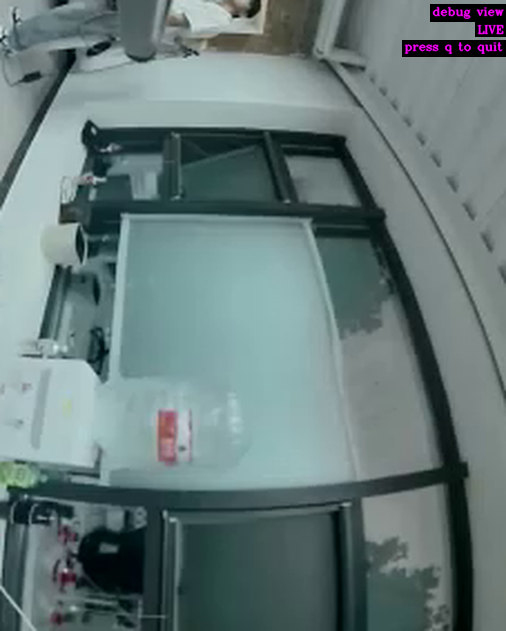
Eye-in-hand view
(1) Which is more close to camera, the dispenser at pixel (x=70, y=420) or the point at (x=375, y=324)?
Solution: The dispenser at pixel (x=70, y=420)
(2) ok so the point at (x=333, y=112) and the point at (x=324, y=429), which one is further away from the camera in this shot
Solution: The point at (x=333, y=112)
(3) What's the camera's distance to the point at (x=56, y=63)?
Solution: 2.14 m
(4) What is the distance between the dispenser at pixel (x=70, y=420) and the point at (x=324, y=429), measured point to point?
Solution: 1.24 m
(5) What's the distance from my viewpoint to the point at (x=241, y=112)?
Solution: 2.42 m
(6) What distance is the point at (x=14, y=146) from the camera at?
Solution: 1.65 m
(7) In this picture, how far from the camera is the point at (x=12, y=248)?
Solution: 1.36 m
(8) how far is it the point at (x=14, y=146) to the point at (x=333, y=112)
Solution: 2.46 m
